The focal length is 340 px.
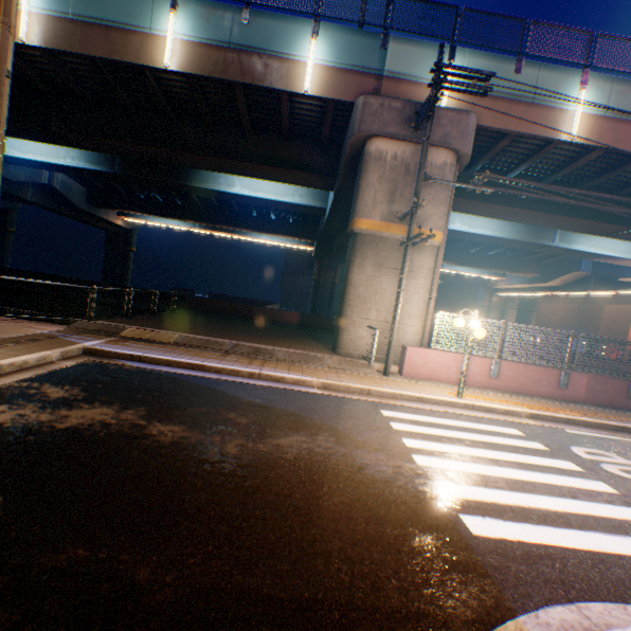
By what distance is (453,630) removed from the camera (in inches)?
96.1

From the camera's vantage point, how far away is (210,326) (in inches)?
583

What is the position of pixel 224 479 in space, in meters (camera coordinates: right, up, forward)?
(-1.06, -1.91, 3.88)

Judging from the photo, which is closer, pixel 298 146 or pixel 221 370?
pixel 221 370

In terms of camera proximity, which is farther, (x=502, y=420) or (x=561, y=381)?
(x=561, y=381)

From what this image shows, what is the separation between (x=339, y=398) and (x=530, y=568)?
505 centimetres

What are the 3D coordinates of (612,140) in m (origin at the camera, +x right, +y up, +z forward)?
(11.13, 6.56, 13.15)

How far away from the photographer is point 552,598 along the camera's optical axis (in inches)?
115

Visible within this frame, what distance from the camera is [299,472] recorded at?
14.1 feet

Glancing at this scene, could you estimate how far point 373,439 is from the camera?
5.82 meters

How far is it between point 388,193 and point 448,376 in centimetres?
657

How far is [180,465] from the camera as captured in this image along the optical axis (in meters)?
4.01

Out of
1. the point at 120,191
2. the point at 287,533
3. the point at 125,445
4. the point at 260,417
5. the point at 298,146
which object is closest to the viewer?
the point at 287,533

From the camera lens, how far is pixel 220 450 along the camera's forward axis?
455cm

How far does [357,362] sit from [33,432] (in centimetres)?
858

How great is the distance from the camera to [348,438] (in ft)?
18.7

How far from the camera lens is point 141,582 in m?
2.38

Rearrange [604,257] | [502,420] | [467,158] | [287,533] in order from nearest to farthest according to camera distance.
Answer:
[287,533] < [502,420] < [467,158] < [604,257]

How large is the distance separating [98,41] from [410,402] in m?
15.9

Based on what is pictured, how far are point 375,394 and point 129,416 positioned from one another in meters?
5.70

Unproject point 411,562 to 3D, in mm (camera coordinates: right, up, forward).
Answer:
(865, -2244, 3050)

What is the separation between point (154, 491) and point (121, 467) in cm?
64
